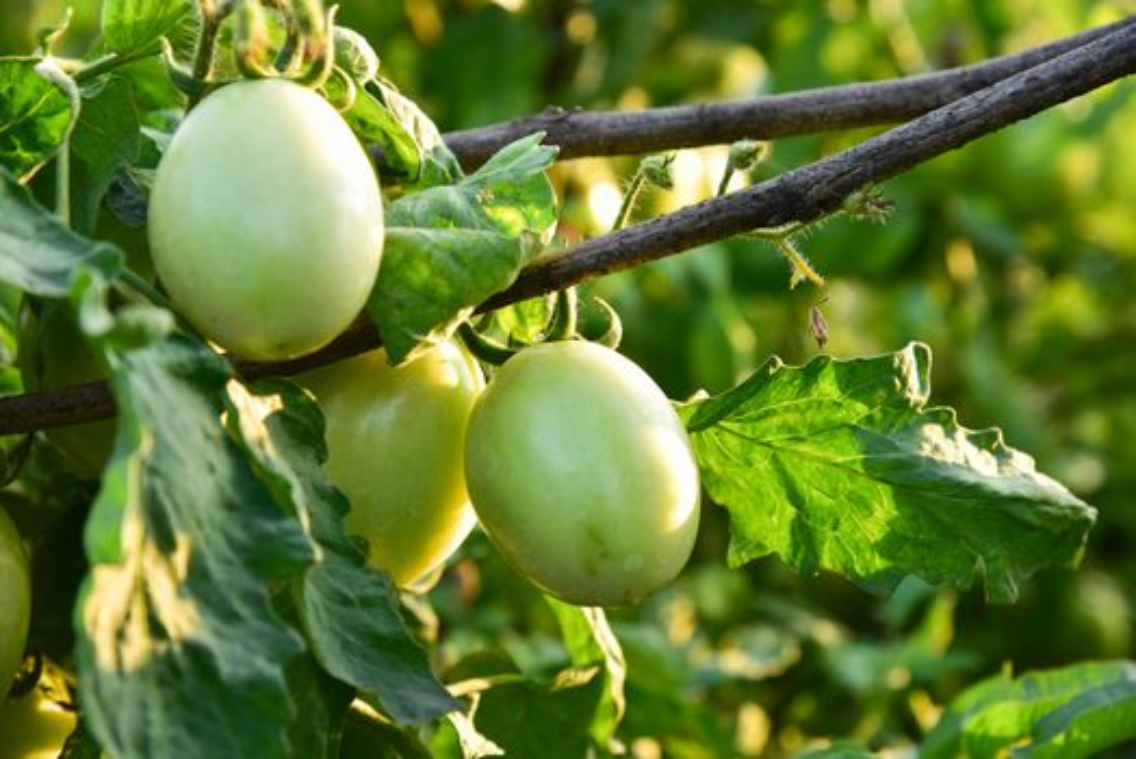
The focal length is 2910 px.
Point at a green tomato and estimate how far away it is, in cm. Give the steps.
Position in the image: (267, 220)
Edges: (252, 81), (278, 358)
Apparent span = √((278 - 252)² + (358 - 81)²) = 278 px
Physical span ≈ 5.7 cm
Depth = focal length · physical span / apparent span = 2910 · 5.7 / 278 = 59.7 cm
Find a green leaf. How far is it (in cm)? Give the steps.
Position in the image: (879, 480)
Edges: (688, 423), (1082, 541)
Apparent span = √((1082 - 688)² + (541 - 423)²) = 411 px
Physical span ≈ 9.6 cm
Depth = focal length · physical span / apparent span = 2910 · 9.6 / 411 = 68.0 cm
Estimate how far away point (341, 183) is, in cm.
59.5
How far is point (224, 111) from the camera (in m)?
0.60
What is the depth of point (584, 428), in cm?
63.4
